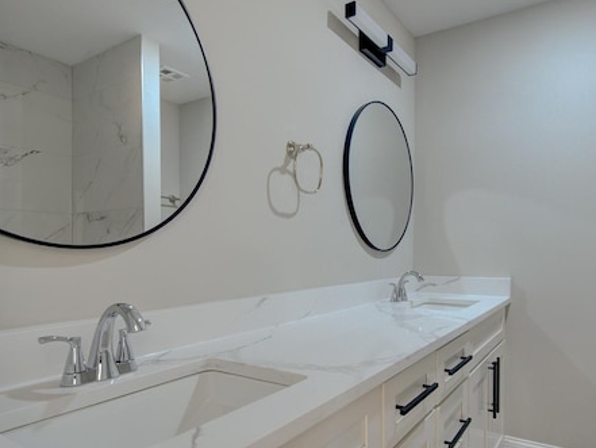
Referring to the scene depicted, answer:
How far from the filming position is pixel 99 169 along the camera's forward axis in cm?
102

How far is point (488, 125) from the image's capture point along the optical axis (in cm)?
234

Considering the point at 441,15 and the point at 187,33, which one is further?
the point at 441,15

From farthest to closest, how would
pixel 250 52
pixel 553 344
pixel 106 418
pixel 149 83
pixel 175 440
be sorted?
1. pixel 553 344
2. pixel 250 52
3. pixel 149 83
4. pixel 106 418
5. pixel 175 440

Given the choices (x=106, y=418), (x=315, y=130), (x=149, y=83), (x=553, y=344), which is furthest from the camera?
(x=553, y=344)

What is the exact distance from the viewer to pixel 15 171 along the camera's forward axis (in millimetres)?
886

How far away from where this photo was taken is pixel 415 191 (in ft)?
8.41

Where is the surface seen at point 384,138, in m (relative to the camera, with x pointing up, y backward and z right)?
(0.46, -2.22, 0.48)

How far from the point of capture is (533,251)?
2.13 metres

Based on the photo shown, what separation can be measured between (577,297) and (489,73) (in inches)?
53.4

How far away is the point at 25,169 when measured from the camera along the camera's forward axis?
35.5 inches

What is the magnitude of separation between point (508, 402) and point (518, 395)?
65mm

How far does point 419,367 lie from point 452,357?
340mm

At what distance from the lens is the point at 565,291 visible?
6.62 feet

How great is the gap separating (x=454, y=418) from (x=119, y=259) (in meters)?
1.19

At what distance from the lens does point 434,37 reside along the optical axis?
2584 mm

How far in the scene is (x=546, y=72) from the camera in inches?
85.7

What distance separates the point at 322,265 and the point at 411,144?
127 cm

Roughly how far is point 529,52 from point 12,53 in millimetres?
2373

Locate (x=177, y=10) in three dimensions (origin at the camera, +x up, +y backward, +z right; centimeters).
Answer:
(57, -119, -32)

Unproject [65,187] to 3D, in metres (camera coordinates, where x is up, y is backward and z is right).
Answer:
(0.07, -0.96, -0.50)

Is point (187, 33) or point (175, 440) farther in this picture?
point (187, 33)
